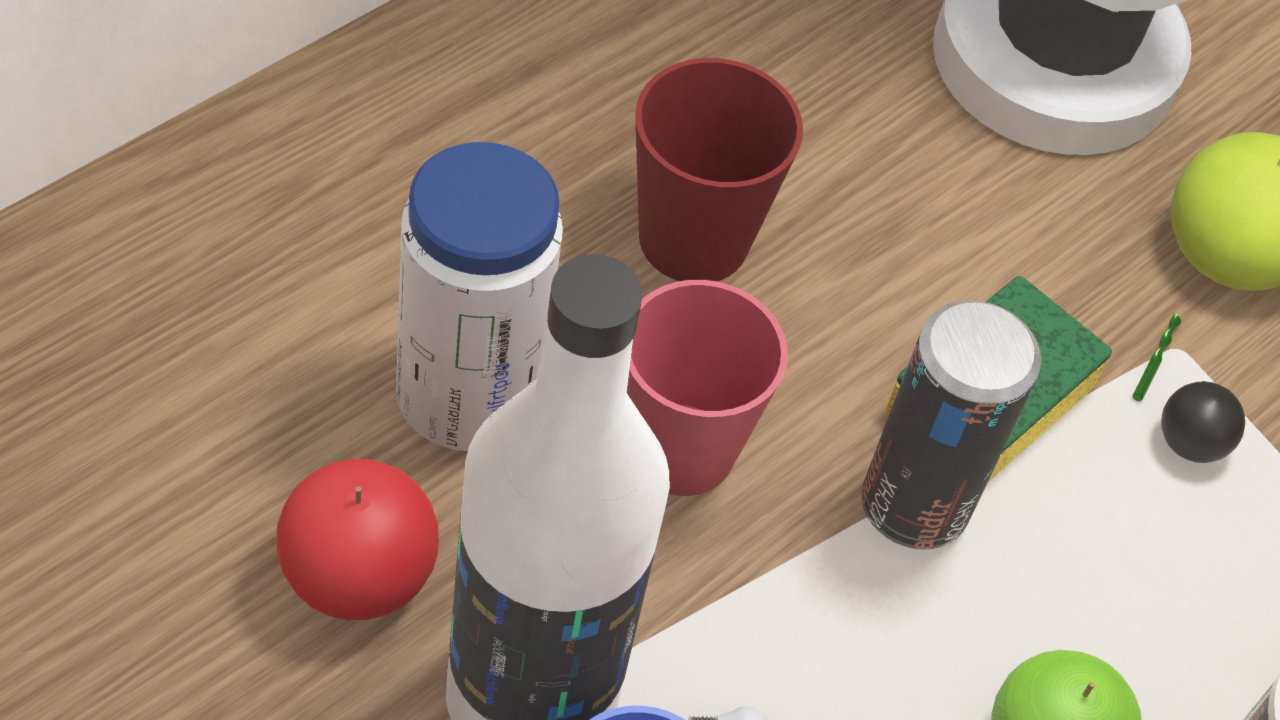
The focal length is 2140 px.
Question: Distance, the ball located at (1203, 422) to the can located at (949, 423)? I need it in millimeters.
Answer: 174

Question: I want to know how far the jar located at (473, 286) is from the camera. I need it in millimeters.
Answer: 898

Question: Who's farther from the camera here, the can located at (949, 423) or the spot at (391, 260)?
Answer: spot at (391, 260)

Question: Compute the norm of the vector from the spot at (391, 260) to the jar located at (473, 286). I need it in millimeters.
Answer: 180

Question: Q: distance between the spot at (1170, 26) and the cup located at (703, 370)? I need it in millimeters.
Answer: 359

